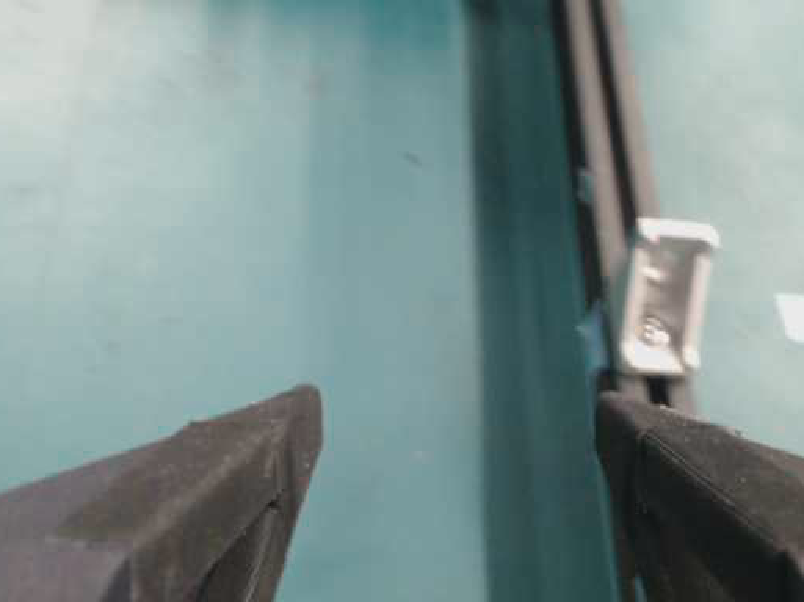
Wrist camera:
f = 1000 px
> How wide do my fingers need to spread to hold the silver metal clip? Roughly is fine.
21 mm.
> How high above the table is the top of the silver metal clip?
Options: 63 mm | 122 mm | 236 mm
63 mm
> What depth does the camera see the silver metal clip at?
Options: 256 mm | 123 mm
256 mm
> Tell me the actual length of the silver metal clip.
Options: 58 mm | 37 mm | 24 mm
37 mm
